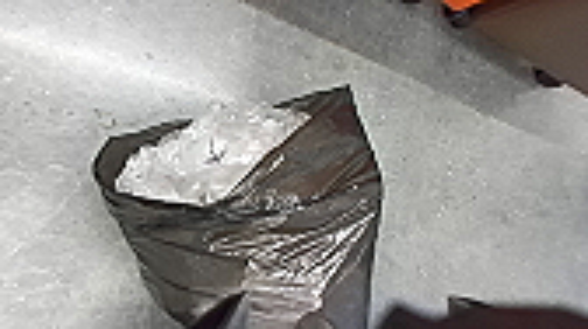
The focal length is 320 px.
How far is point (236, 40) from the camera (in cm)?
51.6
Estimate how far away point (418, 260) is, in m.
0.734
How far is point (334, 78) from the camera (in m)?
0.610
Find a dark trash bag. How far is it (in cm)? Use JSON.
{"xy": [257, 260], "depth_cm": 29.5}
